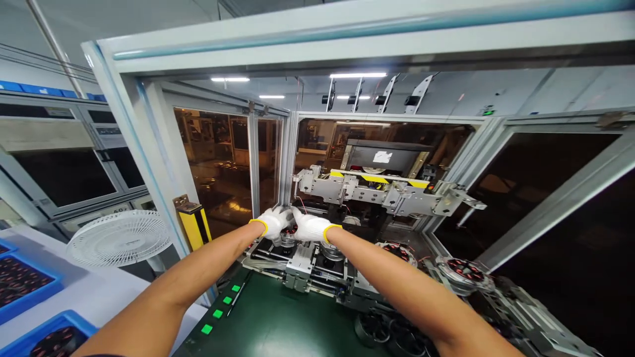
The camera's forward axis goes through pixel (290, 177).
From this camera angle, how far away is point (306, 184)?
61.8 centimetres

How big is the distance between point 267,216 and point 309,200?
60.4 centimetres

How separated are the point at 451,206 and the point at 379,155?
0.31 m

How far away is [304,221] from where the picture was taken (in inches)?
15.45

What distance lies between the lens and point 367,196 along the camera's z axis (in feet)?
1.93

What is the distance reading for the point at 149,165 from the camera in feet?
0.88

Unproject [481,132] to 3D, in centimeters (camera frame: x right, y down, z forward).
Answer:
(85.9, -27.0, 69.8)

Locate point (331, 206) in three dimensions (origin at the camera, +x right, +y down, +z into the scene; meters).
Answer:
(0.183, 0.170, 0.703)

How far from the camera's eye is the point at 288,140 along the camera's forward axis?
95.3 cm

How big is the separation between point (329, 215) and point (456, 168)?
76.3cm

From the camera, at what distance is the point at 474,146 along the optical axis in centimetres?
73.3

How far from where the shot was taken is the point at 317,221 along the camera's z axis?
395 mm

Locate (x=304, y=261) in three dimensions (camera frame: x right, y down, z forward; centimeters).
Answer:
(3.4, 27.9, 39.2)

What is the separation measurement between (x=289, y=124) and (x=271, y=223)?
75.1 centimetres

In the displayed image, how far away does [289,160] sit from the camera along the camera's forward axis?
1.04 meters

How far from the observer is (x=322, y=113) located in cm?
90.4
